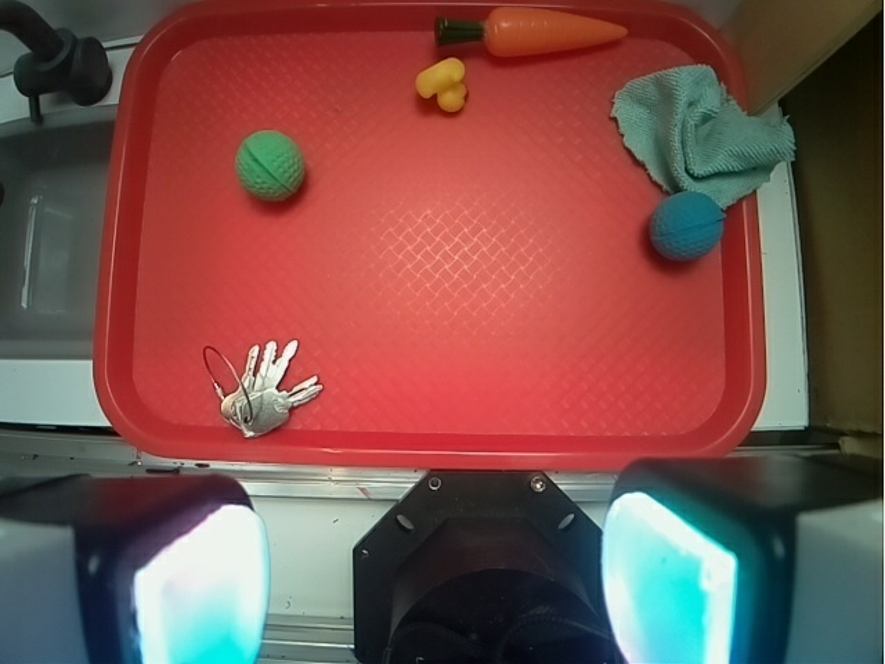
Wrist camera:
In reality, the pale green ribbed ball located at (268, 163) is 3.9 cm wide.
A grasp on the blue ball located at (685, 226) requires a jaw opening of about 4.0 cm.
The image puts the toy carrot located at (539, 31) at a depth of 27.7 cm.
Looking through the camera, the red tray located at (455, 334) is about 28.3 cm away.
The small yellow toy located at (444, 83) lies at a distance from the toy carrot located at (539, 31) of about 7.2 cm.
